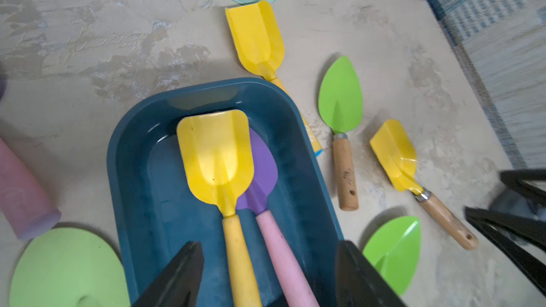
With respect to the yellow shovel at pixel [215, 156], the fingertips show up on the right side of the frame.
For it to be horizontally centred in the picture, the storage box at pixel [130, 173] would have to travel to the right.
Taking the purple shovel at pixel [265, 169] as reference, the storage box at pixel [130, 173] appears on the left side in the photo.
